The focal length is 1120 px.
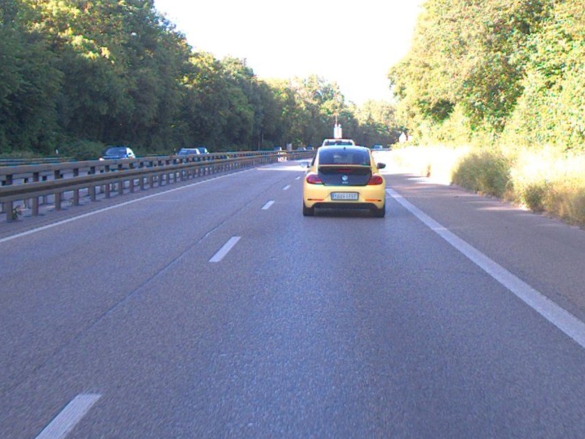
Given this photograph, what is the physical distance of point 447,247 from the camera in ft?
56.4

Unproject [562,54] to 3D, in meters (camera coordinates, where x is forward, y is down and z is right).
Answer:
(40.95, -5.80, 10.00)

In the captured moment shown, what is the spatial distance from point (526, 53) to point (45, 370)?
4561 cm

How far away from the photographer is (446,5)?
54.6m

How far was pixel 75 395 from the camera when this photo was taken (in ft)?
23.1

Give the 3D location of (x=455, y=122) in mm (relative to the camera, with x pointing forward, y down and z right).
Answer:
(78527, -6441, 11533)

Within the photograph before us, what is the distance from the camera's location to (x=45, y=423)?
641 cm

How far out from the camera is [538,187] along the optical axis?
26802 millimetres

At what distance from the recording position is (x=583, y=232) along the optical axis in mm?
20062

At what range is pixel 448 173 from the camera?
4867 centimetres

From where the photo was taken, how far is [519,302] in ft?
36.7

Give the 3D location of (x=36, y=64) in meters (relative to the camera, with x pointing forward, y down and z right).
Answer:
(80.29, -10.50, -18.15)

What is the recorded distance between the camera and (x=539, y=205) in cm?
2667
